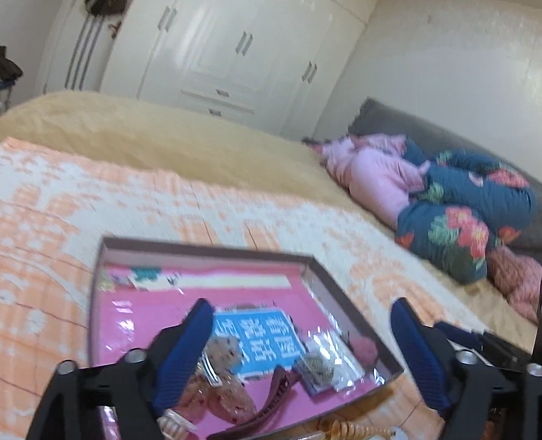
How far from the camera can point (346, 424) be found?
0.619 ft

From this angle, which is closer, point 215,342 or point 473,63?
point 215,342

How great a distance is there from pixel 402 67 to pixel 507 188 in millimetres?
1949

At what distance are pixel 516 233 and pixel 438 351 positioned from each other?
3.301ft

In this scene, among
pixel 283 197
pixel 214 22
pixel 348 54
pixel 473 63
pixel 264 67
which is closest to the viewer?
pixel 283 197

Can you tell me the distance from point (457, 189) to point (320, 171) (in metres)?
0.704

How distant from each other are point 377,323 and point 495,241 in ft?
2.476

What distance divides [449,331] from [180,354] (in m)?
0.263

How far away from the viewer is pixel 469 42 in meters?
1.399

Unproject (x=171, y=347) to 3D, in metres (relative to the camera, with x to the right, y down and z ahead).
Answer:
(-0.037, 0.044, 0.084)

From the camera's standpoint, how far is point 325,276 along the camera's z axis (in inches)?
15.12

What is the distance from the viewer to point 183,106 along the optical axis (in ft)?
7.643

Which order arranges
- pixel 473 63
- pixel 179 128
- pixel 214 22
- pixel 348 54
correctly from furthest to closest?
pixel 348 54
pixel 214 22
pixel 473 63
pixel 179 128

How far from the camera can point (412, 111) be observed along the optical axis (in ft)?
6.293

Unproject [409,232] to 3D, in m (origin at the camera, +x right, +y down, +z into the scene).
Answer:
(0.425, 0.035, 0.753)

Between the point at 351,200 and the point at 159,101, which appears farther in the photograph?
the point at 159,101

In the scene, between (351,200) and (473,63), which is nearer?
(351,200)

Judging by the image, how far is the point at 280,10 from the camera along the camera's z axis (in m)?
2.084

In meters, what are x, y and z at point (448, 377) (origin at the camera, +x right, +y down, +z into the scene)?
(0.057, 0.052, 0.062)

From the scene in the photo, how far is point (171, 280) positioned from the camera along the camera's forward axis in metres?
0.298

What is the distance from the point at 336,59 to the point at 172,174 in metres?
2.847

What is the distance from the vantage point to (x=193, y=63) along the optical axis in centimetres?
213.3

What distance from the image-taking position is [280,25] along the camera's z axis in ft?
7.167
